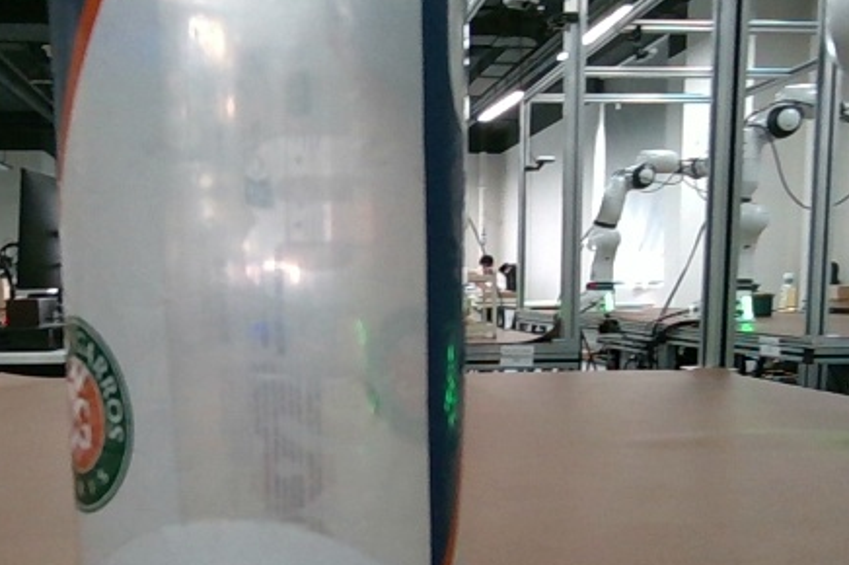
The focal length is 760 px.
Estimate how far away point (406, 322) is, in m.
0.113
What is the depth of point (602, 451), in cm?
63.2
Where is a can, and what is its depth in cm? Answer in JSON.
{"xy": [258, 82], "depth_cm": 10.4}
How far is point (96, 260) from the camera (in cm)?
11.3
